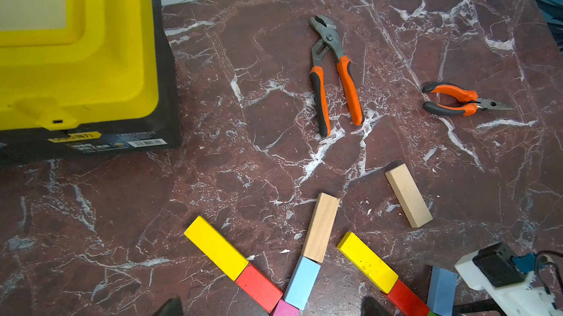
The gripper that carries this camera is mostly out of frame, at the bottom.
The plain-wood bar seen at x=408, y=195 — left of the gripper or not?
No.
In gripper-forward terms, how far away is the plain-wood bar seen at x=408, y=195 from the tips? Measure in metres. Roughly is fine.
0.22
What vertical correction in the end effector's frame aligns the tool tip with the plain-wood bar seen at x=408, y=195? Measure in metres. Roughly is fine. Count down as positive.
0.07
